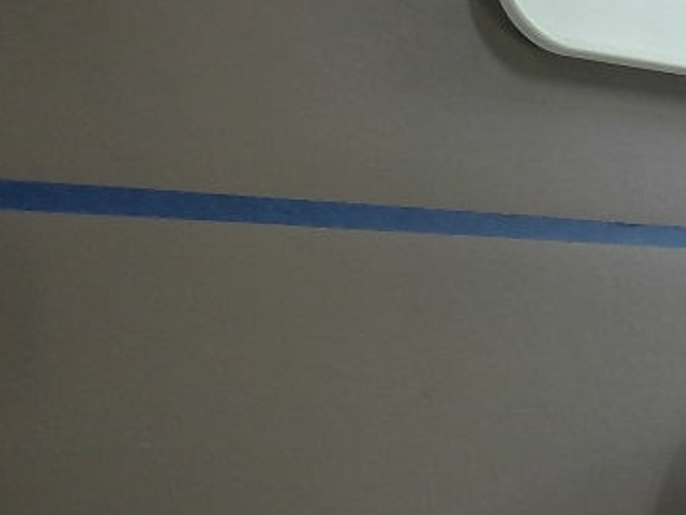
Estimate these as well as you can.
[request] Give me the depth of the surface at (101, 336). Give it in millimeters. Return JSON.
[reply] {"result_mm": 287}
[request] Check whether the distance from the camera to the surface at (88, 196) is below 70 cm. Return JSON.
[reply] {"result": true}
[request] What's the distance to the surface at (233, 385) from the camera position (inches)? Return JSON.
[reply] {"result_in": 11.8}
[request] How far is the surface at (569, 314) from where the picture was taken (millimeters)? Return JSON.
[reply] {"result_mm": 350}
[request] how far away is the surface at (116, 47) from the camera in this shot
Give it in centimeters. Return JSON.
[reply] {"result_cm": 30.4}
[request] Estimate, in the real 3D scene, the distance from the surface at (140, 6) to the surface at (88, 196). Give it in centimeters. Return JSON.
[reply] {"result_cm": 7.1}
